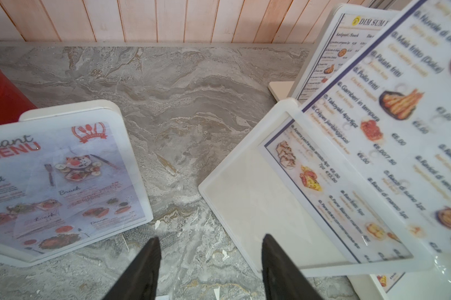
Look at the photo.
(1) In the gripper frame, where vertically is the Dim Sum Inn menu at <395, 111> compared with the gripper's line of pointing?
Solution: Up 1.7 inches
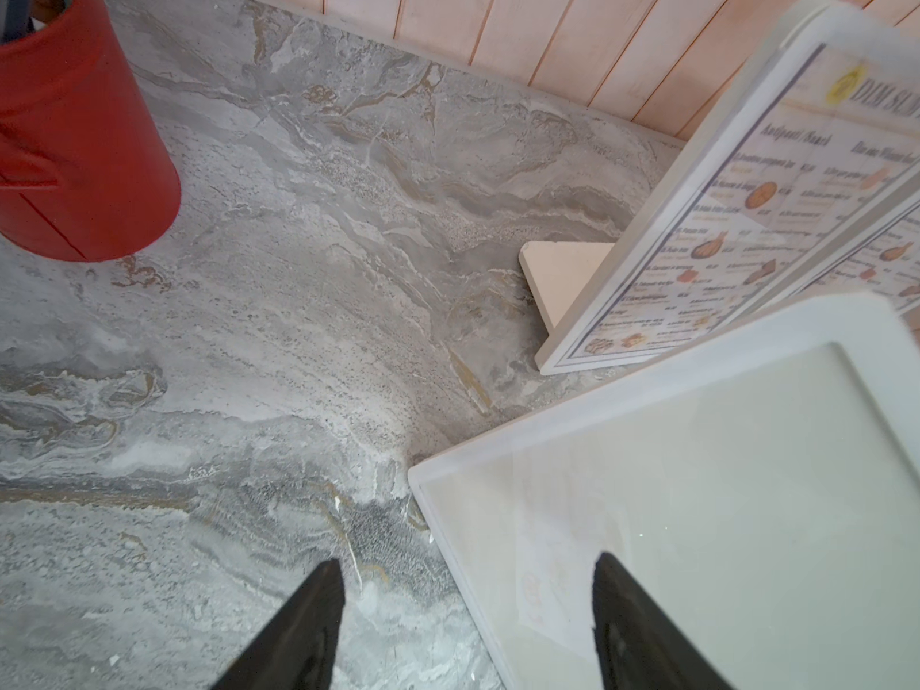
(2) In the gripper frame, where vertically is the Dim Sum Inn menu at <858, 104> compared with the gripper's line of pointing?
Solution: Up 4.0 inches
